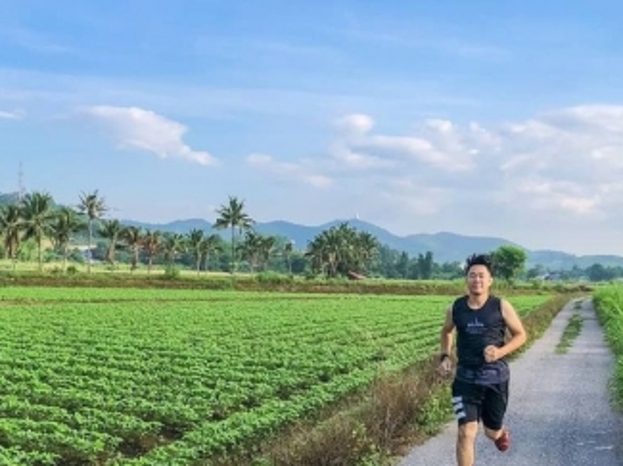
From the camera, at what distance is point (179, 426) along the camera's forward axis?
39.1 feet

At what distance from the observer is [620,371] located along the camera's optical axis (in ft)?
43.5

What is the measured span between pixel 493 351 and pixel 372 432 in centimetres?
316

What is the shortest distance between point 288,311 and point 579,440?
96.5ft

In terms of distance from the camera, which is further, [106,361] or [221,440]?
[106,361]

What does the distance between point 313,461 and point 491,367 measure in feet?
6.96

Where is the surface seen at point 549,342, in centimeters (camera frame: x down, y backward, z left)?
(359, -2584, -783)

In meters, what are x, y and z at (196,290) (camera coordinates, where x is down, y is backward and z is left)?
(4.39, -61.24, 8.51)

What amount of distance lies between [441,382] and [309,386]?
12.4ft

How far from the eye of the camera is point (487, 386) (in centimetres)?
634

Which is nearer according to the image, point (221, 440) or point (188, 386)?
point (221, 440)

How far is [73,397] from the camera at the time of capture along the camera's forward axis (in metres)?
13.4

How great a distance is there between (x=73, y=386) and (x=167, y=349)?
6026 mm

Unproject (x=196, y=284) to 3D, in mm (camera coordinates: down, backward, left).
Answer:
(4248, -65664, 9117)

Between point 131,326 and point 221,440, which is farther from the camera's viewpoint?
point 131,326

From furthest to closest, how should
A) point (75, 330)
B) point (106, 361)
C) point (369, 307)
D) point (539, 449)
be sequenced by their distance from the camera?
1. point (369, 307)
2. point (75, 330)
3. point (106, 361)
4. point (539, 449)

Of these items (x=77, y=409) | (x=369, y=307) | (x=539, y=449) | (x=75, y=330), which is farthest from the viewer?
(x=369, y=307)

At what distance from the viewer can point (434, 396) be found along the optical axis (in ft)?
37.7

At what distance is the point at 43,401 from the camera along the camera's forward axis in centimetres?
1338

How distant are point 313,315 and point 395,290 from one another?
41.1m

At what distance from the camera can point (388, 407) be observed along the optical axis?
9703 mm

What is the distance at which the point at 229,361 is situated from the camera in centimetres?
1859

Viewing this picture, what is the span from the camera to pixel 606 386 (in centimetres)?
1401
